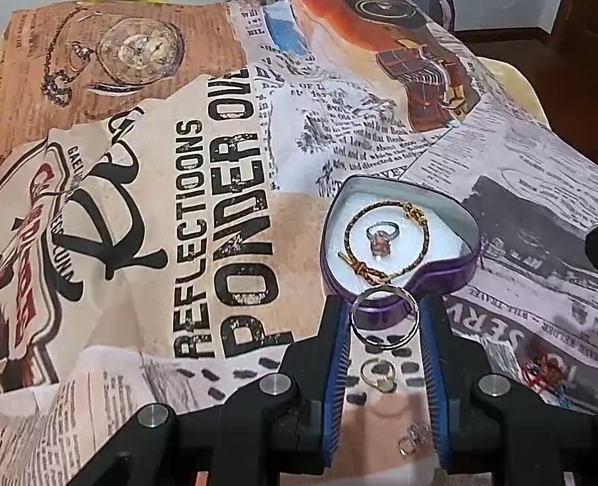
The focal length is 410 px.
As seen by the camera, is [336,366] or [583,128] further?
[583,128]

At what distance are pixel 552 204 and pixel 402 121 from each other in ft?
0.539

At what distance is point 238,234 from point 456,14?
5.925 ft

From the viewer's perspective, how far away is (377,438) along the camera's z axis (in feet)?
0.605

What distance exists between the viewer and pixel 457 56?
483 millimetres

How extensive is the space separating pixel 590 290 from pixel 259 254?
221mm

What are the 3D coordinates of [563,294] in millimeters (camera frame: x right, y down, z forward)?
(167, 37, 220)

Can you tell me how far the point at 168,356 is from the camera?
0.213 meters

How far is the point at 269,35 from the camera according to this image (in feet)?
2.007

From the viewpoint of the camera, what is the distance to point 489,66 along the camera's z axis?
51.4 centimetres

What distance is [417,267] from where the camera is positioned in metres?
0.218

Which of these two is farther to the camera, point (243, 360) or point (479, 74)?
point (479, 74)

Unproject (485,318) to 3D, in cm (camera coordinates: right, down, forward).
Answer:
(10.8, 4.7, 22.0)

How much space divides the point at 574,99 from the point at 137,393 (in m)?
1.915

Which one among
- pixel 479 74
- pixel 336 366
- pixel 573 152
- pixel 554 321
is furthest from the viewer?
pixel 479 74

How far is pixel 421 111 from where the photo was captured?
0.386 m

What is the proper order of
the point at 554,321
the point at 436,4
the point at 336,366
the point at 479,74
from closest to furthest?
the point at 336,366 < the point at 554,321 < the point at 479,74 < the point at 436,4

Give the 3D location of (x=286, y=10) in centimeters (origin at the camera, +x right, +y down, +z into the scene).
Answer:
(-3.9, -40.6, 63.9)

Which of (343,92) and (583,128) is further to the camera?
(583,128)

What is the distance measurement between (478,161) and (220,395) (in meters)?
0.267

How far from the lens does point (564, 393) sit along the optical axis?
180mm

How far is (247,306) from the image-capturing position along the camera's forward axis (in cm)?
24.5

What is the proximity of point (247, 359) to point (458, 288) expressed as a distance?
137 millimetres
